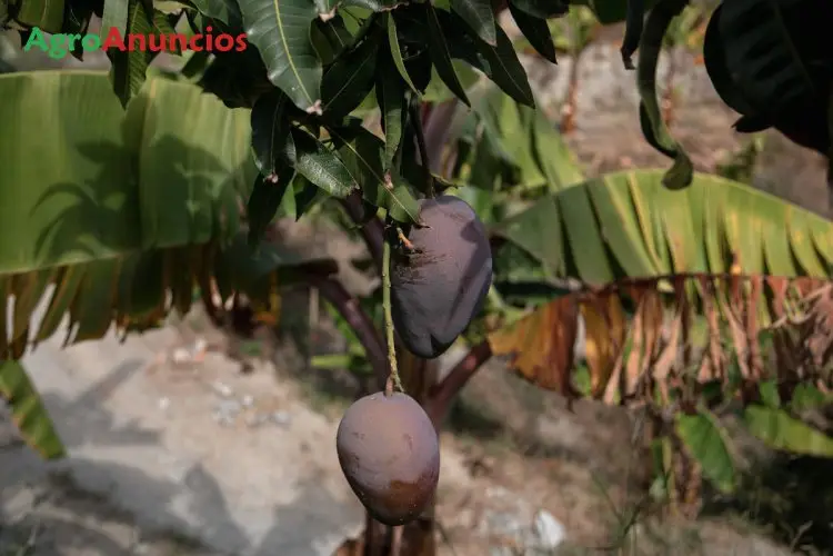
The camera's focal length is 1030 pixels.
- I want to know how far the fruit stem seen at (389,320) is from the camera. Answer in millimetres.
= 793
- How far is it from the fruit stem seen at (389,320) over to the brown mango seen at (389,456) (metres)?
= 0.111
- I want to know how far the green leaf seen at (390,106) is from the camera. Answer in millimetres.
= 816
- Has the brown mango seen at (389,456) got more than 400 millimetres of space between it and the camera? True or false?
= true
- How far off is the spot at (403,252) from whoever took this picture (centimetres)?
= 84.3
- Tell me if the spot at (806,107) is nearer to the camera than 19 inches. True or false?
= false
